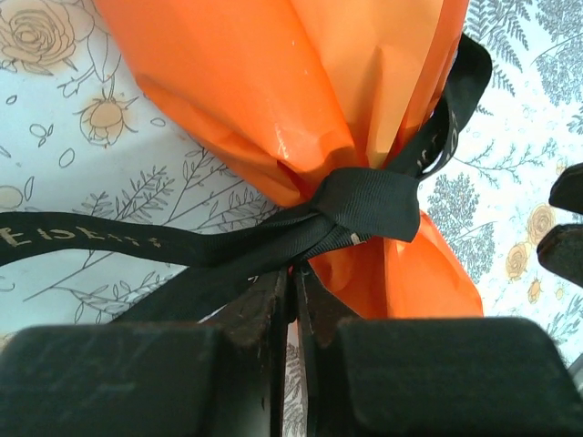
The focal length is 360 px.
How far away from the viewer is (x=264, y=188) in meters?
0.153

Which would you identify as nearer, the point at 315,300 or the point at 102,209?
the point at 315,300

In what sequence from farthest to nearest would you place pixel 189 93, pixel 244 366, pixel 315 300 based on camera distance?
pixel 189 93
pixel 315 300
pixel 244 366

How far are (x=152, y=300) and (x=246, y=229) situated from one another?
5.5cm

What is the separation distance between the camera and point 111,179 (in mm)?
153

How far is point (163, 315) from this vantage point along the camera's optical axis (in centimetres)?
16.1

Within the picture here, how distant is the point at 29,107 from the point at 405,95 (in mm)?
143

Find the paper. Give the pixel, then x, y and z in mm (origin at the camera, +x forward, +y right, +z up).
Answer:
[274,82], at (117, -4, 45)

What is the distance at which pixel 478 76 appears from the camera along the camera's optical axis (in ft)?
0.679

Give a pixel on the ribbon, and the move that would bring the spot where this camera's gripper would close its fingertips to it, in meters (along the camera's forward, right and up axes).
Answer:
(369, 208), offset (-0.027, 0.027, 0.023)

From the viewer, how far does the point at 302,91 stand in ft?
0.401

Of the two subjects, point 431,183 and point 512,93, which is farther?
point 512,93

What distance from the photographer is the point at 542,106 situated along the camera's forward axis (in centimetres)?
28.0

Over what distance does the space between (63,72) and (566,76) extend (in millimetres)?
356

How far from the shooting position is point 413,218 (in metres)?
0.129

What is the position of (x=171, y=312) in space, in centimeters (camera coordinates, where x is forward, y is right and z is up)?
(16.2, -5.3, -4.3)

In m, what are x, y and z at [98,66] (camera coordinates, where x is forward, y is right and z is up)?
(0.147, -0.079, 0.063)

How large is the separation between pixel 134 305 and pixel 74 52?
10.9cm

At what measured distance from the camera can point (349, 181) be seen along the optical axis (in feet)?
0.417
